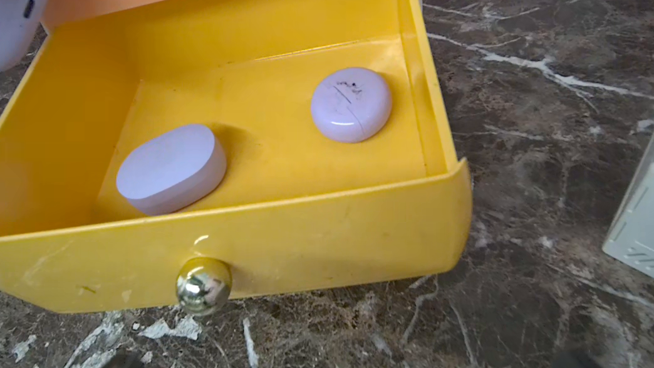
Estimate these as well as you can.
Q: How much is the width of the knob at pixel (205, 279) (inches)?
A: about 0.8 inches
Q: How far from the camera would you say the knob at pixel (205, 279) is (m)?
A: about 0.172 metres
